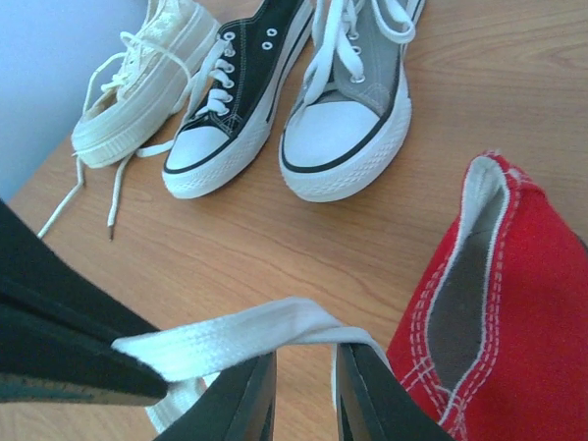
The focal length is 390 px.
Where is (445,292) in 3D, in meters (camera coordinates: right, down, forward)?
(0.053, 0.025, 0.132)

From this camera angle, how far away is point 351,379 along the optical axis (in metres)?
0.07

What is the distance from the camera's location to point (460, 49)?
0.911 feet

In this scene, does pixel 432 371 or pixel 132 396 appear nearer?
pixel 132 396

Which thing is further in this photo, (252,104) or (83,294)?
(252,104)

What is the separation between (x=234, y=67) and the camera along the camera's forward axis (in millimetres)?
341

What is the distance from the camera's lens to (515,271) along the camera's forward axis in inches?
5.27

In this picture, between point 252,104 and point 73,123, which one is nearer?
point 252,104

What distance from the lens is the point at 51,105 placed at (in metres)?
0.61

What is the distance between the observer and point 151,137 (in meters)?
0.44

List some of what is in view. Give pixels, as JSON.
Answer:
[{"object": "lace", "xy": [253, 332]}]

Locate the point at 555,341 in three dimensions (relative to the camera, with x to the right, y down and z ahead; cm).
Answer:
(8.7, 4.0, 12.6)

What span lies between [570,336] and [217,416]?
0.413 feet

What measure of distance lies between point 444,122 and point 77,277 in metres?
0.23

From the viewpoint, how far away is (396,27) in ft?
0.85

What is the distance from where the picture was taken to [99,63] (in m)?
0.65

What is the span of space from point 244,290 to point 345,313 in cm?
7.5

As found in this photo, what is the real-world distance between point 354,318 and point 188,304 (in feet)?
0.41
